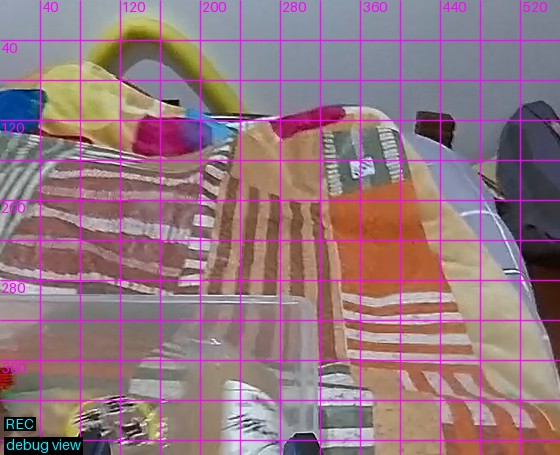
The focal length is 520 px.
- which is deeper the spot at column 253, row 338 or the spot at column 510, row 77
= spot at column 510, row 77
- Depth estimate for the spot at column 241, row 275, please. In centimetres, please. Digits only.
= 45.4
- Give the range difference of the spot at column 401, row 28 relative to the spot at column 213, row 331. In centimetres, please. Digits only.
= 115.7
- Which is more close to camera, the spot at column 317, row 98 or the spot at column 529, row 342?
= spot at column 529, row 342
